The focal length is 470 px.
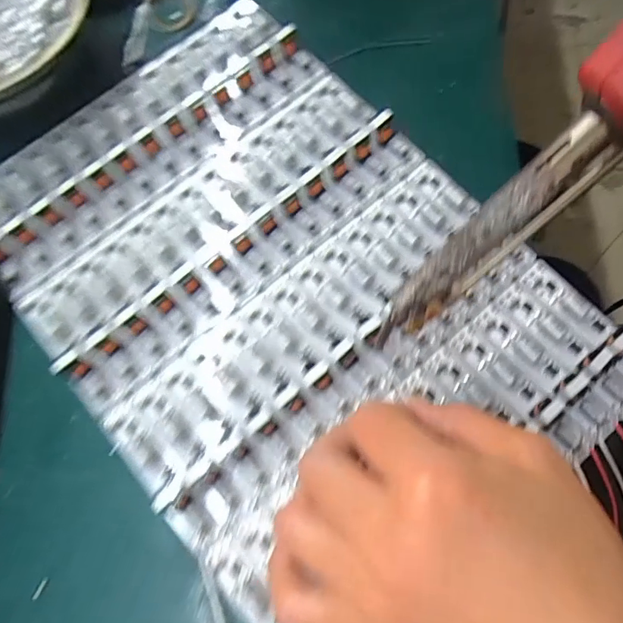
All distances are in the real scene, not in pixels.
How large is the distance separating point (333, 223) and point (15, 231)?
153mm

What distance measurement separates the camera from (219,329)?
22.8 cm

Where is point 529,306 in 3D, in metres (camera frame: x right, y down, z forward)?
(0.099, -0.002, 0.203)

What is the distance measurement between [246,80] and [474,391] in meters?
0.202

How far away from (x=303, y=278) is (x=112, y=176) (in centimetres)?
11.2

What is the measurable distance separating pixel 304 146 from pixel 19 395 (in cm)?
18.0

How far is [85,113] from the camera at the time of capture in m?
0.295

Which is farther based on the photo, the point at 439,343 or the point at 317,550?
the point at 439,343

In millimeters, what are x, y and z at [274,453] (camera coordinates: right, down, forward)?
(-15, 60, 198)

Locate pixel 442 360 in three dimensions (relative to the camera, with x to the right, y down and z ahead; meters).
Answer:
(0.058, 0.022, 0.201)

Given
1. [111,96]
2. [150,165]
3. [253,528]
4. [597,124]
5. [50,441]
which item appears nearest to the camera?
[597,124]

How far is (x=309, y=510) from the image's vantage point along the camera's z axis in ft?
0.486

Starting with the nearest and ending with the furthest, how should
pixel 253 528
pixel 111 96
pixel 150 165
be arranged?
pixel 253 528 → pixel 150 165 → pixel 111 96

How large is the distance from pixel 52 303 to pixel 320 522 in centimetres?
17.4

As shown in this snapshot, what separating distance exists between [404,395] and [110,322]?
132mm

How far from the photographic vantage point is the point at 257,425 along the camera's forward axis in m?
0.193

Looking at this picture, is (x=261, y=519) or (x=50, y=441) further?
(x=50, y=441)

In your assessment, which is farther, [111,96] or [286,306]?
[111,96]

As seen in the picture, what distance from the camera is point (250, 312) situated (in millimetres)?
229

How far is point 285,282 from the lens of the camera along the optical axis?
0.231 m

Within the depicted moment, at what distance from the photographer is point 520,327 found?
0.658ft

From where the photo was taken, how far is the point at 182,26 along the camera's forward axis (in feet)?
1.028

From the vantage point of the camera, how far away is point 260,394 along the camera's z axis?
0.211 m
